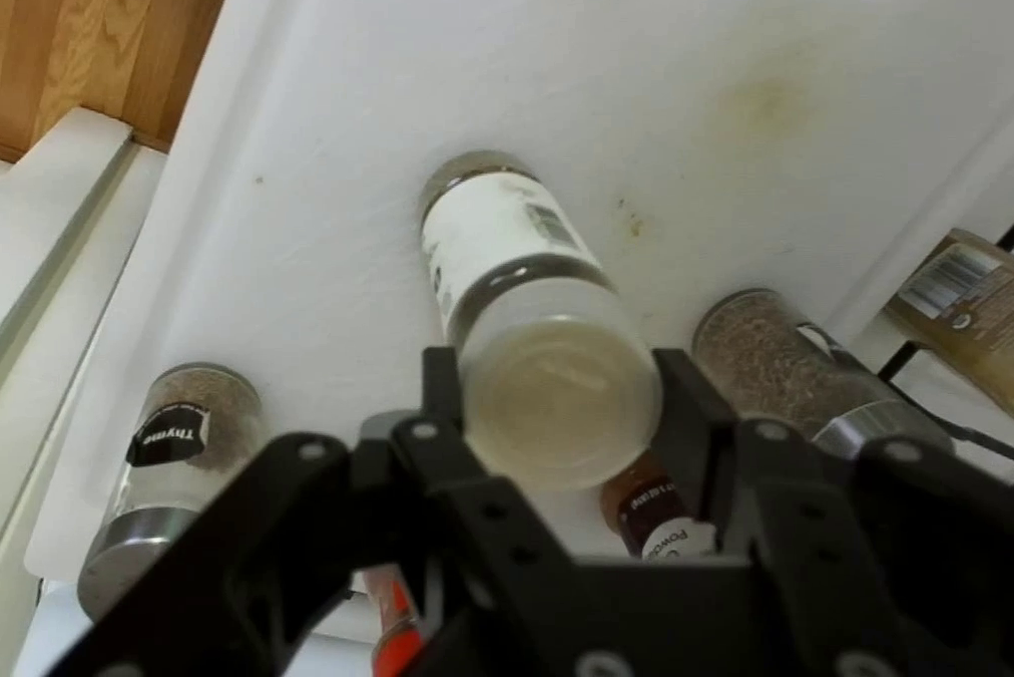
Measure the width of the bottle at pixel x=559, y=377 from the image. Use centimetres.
4.0

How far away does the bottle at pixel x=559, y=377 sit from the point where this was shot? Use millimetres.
154

